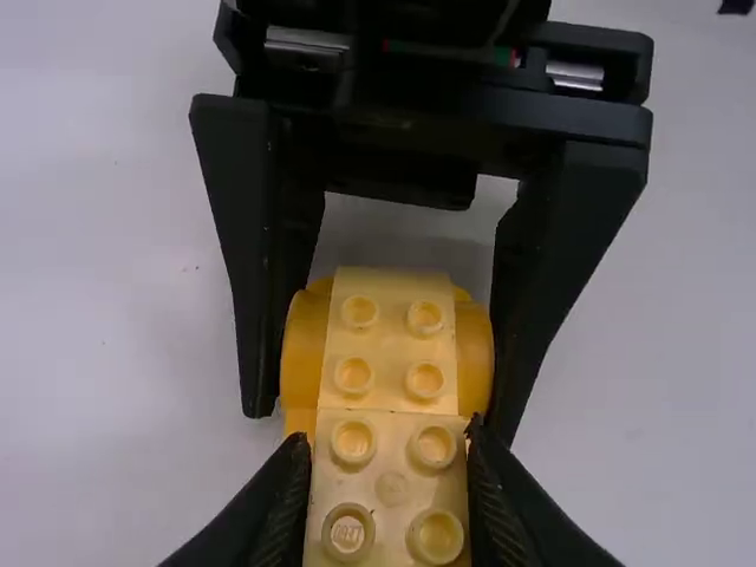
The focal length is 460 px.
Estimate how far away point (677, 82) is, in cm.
24.6
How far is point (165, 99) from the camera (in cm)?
20.9
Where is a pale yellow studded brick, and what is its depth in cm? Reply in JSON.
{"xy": [390, 478], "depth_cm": 9.1}
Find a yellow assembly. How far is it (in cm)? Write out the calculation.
Pixel: (471, 354)
Edges: (285, 417), (469, 417)
Size in pixels = 469 - 285 = 184 px
Actual size ≈ 4.5 cm
Distance from the camera = focal length · actual size / size in pixels = 460 · 4.5 / 184 = 11.2 cm
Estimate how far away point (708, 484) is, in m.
0.14
